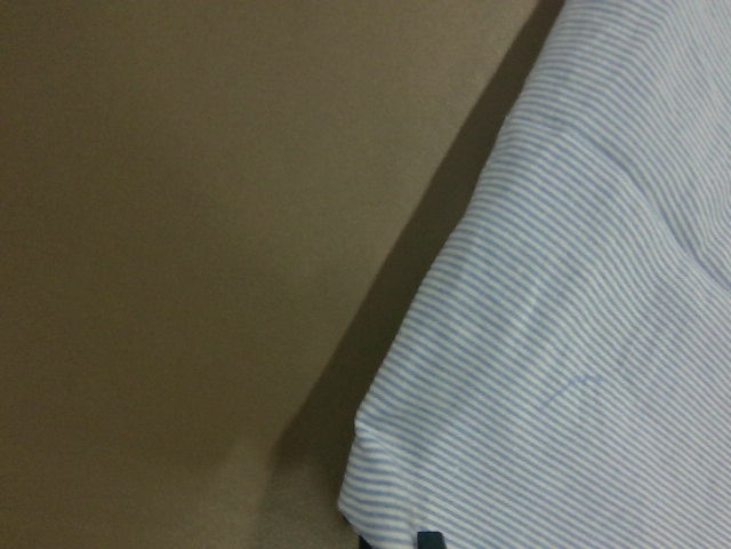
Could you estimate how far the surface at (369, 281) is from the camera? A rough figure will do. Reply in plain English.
In this image, the depth of the surface at (369, 281) is roughly 0.16 meters.
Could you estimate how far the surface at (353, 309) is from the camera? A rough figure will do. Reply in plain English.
In this image, the depth of the surface at (353, 309) is roughly 0.16 meters.
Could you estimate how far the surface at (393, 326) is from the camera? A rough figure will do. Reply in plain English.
In this image, the depth of the surface at (393, 326) is roughly 0.16 meters.
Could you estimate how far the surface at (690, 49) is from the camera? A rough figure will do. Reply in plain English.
In this image, the depth of the surface at (690, 49) is roughly 0.18 meters.
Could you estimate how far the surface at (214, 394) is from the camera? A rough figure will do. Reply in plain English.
In this image, the depth of the surface at (214, 394) is roughly 0.14 meters.
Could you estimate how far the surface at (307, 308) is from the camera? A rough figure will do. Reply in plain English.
In this image, the depth of the surface at (307, 308) is roughly 0.15 meters.
